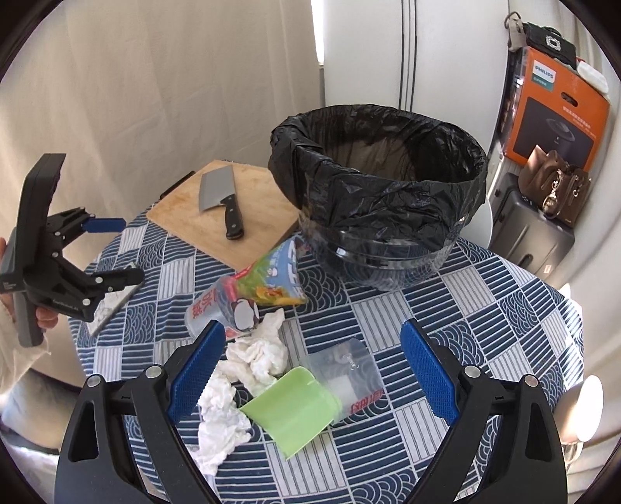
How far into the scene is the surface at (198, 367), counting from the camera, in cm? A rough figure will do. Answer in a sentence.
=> The camera sees the surface at (198, 367) at a depth of 8 cm.
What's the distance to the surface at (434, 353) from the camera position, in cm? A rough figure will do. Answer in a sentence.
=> From the viewpoint of this photo, the surface at (434, 353) is 8 cm away.
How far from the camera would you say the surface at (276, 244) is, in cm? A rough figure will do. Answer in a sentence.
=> The surface at (276, 244) has a depth from the camera of 37 cm.
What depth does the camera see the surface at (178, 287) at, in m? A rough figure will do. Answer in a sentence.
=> The estimated depth of the surface at (178, 287) from the camera is 0.34 m.
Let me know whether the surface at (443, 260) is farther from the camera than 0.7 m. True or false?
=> false
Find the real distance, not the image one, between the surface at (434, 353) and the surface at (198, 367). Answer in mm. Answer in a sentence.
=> The vector from the surface at (434, 353) to the surface at (198, 367) has a length of 94 mm.
